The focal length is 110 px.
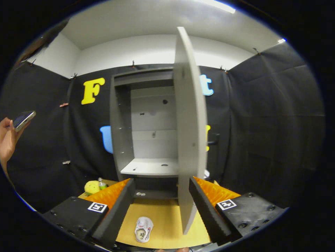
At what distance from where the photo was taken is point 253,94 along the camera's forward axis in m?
0.670

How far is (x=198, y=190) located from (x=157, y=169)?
0.520m

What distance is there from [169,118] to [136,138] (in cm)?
29.2

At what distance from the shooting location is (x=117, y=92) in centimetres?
55.3

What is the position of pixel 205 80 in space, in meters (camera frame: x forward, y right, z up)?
(0.945, 0.360, 0.495)

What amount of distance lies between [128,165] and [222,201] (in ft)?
2.169

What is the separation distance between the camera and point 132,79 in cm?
52.0

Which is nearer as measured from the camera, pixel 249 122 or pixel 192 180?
pixel 192 180

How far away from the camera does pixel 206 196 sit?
80 mm

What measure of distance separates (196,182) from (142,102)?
749 mm

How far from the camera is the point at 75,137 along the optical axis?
78.6 cm

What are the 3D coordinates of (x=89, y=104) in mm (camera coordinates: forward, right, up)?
(813, -702, 233)

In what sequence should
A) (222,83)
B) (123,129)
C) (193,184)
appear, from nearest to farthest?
(193,184) < (123,129) < (222,83)

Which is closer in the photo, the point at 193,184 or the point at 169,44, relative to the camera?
the point at 193,184

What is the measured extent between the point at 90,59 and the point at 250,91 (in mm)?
1719

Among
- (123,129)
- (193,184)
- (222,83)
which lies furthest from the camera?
(222,83)

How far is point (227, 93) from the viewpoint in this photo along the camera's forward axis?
945mm

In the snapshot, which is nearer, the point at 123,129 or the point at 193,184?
the point at 193,184

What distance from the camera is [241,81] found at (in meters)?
0.759

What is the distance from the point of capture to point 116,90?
54.6 centimetres

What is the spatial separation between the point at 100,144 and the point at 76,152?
319mm

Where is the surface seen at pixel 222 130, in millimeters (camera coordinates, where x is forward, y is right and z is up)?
(960, 513, -49)

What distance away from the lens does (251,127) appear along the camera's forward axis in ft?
2.448
